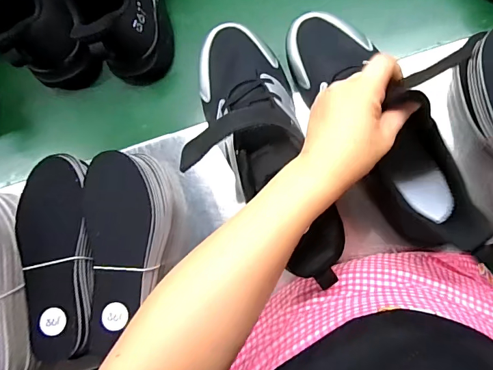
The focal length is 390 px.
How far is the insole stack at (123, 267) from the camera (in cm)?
43.0
